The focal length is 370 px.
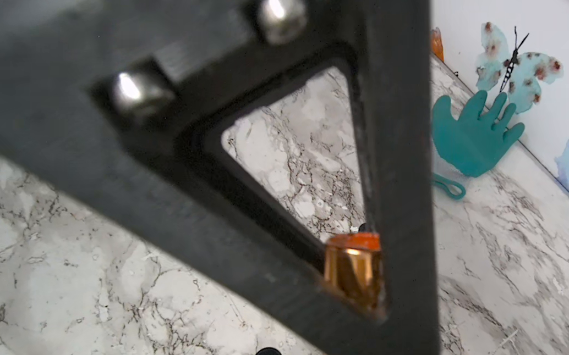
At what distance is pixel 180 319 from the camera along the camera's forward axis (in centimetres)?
32.6

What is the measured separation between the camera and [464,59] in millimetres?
605

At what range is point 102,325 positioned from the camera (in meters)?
0.322

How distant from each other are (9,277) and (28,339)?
5.7 centimetres

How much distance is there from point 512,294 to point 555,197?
0.185 meters

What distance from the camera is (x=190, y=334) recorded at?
1.043ft

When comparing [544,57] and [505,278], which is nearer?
[505,278]

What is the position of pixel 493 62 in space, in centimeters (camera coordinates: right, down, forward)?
(33.1, -17.0, 55.5)

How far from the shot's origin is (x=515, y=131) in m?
0.493

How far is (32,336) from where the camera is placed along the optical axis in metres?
0.317

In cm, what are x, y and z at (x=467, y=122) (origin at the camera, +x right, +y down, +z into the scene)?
(26.4, -7.6, 50.4)

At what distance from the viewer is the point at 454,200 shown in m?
0.426

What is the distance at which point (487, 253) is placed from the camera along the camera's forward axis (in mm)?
379

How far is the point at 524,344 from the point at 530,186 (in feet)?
0.743

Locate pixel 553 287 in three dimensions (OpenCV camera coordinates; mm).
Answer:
(304, 114, 354)

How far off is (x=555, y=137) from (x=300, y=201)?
1.282 ft

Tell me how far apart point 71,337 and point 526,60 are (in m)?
0.617

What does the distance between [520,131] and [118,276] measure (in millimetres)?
525

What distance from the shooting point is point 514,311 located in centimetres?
33.4
